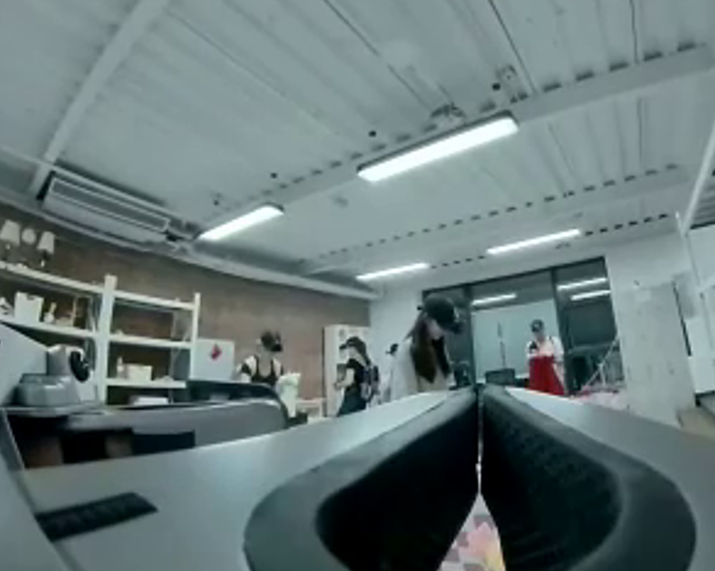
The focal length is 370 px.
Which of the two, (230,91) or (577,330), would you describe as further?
(577,330)

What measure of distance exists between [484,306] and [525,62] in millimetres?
3285

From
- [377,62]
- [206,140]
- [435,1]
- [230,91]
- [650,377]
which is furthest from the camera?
[650,377]

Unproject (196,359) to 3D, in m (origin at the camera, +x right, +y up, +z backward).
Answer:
(-1.909, -0.895, -4.555)

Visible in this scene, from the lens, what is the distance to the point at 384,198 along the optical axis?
393.7cm

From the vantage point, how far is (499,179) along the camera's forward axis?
11.114 ft

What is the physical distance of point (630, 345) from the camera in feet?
13.46

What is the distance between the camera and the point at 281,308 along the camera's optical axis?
5.55 meters

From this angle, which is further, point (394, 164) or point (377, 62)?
point (394, 164)

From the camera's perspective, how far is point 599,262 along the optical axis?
4141 millimetres

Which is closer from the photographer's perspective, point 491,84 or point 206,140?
point 491,84

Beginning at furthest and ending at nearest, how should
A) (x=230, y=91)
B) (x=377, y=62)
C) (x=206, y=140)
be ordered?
1. (x=206, y=140)
2. (x=230, y=91)
3. (x=377, y=62)

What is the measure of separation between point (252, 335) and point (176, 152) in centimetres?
271.8

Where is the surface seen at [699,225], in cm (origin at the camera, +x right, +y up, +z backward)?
(216.1, 29.9, -167.5)

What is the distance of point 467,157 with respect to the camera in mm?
3015

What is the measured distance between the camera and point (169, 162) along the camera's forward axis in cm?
335.6

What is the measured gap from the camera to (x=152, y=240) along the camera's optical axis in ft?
14.99

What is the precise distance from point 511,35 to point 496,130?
1.950 ft

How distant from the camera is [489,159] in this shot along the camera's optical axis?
9.950 ft

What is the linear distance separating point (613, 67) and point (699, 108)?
1.09m

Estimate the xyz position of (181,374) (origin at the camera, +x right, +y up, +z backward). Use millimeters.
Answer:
(-2089, -1070, -4529)

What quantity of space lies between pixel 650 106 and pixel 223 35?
307.4cm

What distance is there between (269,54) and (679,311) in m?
5.39
